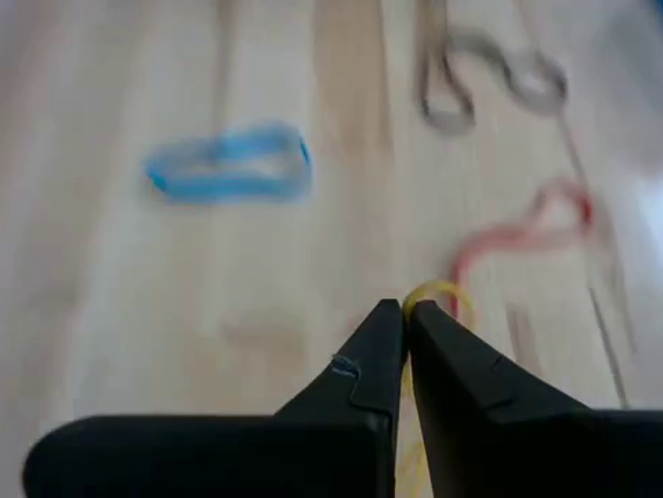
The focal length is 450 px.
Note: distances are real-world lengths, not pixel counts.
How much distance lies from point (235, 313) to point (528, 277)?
134 mm

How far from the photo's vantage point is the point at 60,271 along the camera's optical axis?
0.195 metres

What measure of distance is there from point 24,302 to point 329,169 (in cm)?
14.2

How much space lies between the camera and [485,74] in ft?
0.881

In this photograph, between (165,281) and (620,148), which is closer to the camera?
(165,281)

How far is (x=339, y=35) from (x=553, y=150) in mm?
146

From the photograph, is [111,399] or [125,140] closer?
[111,399]

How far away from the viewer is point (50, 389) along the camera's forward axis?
0.174 m

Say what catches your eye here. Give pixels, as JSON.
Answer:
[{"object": "yellow rubber band", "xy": [430, 296]}]

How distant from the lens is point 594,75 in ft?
0.903

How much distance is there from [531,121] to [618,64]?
95mm

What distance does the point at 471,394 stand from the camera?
63 millimetres

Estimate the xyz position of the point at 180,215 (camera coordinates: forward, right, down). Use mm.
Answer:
(210, -68, -15)

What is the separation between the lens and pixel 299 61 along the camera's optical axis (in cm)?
26.2

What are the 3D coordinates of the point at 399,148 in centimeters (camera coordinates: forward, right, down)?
(23.7, 3.7, -5.3)

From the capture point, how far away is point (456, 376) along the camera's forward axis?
0.225 feet

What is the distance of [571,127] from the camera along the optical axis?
252 millimetres

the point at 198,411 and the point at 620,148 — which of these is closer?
the point at 198,411
